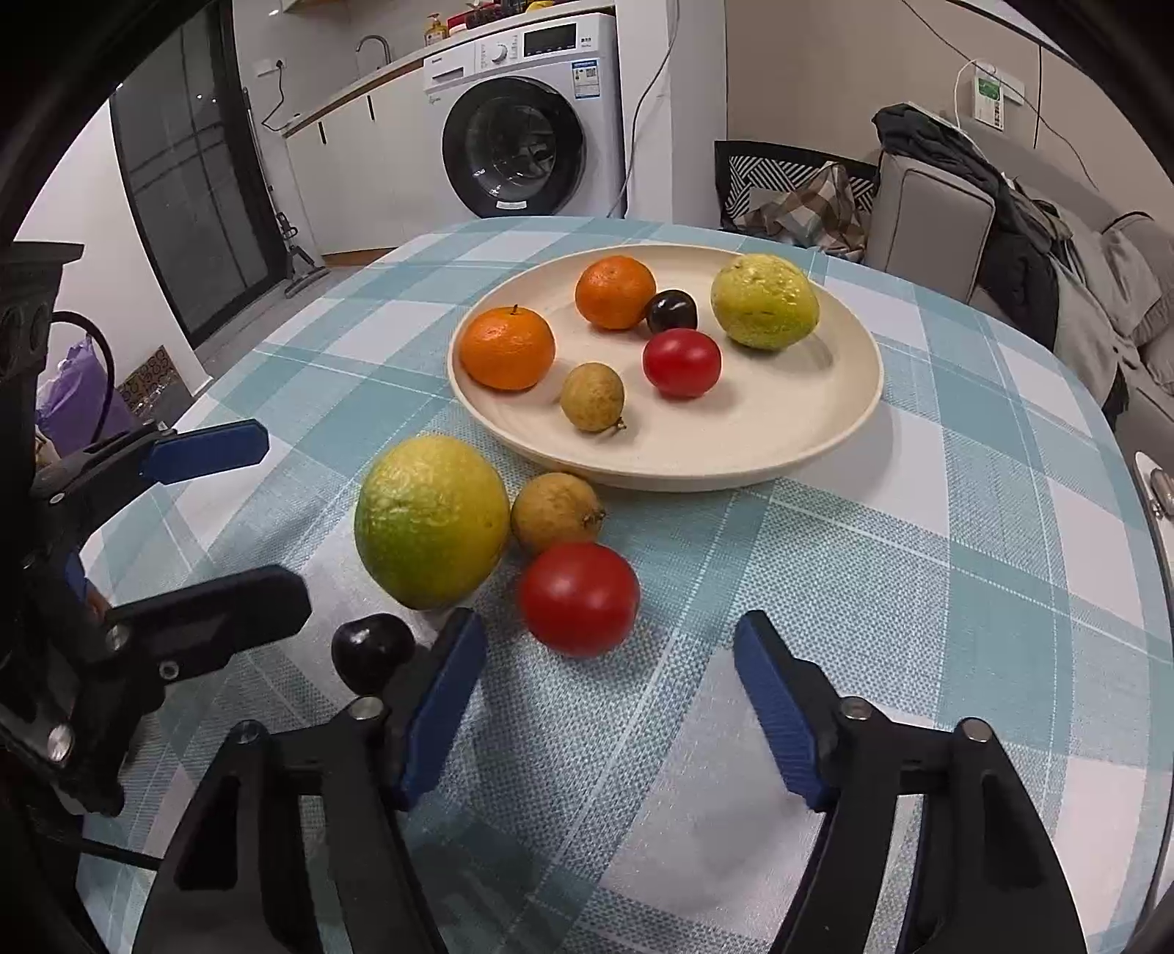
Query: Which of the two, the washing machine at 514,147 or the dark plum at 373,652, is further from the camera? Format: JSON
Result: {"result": "washing machine"}
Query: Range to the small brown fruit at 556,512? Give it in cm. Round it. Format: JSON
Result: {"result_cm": 14}
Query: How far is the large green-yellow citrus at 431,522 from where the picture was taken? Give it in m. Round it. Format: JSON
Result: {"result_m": 0.12}
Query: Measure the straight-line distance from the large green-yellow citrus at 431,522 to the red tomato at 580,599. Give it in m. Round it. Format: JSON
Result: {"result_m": 0.05}
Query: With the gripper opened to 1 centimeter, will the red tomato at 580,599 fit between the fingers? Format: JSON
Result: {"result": false}
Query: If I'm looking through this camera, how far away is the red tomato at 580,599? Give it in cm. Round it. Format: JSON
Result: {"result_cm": 11}
